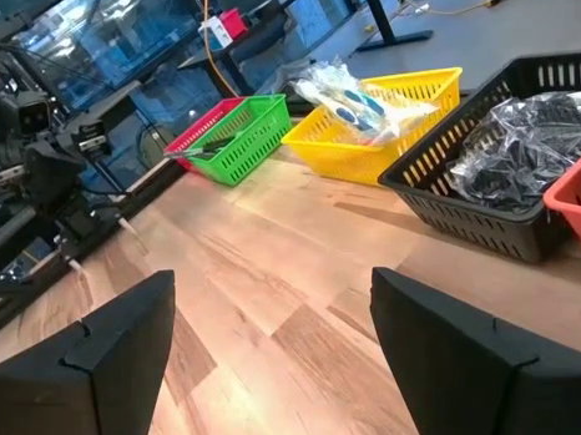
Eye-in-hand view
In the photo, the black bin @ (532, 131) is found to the right of the gripper.
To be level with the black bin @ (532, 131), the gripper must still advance 7 inches.
